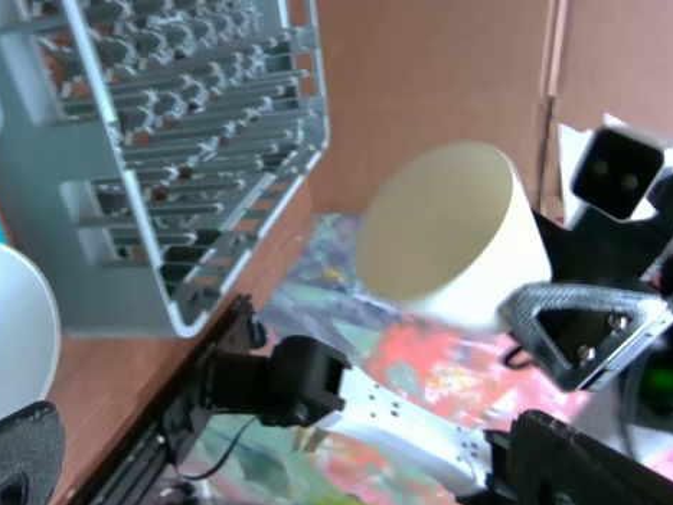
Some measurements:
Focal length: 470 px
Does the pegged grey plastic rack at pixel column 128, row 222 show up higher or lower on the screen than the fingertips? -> In the camera image, the pegged grey plastic rack at pixel column 128, row 222 appears higher than the fingertips.
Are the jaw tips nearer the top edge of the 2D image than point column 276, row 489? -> Yes.
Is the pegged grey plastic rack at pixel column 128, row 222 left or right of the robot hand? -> The pegged grey plastic rack? left.
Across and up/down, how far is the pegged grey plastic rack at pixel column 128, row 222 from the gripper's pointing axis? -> Move the gripper 0.10 metres to the left and 0.04 metres down.
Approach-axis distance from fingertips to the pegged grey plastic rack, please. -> Approximately 0.20 metres.
